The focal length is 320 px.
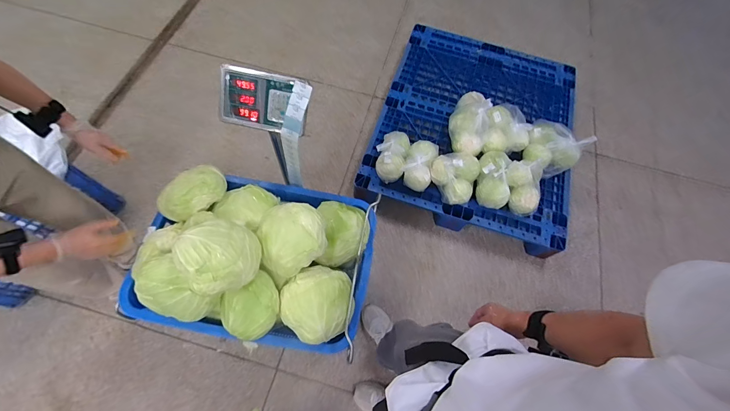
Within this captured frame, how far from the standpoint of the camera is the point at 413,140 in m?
1.631

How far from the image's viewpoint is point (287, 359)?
1.261 m

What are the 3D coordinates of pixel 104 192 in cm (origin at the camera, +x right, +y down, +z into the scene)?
(-116.2, -5.9, 140.7)

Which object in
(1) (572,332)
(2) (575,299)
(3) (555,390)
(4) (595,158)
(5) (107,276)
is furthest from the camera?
(4) (595,158)

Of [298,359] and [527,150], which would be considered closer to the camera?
[298,359]

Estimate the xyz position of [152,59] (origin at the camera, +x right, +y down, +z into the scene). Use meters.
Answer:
(-1.267, -0.873, 1.884)

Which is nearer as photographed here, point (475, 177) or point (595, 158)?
point (475, 177)

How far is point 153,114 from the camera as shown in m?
1.680

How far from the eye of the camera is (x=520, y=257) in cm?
147.3

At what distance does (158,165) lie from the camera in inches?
64.14

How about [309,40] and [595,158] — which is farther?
[309,40]

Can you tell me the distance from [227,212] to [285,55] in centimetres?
140.0

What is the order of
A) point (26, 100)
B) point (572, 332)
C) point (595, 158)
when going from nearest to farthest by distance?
1. point (572, 332)
2. point (26, 100)
3. point (595, 158)

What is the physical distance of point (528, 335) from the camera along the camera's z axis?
54.0 centimetres

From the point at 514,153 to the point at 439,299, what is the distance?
2.468 feet

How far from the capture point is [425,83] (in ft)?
5.767

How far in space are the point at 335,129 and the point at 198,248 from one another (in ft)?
3.879

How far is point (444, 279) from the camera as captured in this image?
4.659 feet

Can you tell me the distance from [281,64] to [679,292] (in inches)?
81.59

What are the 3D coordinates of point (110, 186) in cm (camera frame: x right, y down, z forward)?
(-121.3, -9.1, 150.7)

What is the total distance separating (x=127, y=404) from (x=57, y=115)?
1060 millimetres

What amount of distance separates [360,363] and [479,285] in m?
0.617

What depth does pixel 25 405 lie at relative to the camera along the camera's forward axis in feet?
3.839
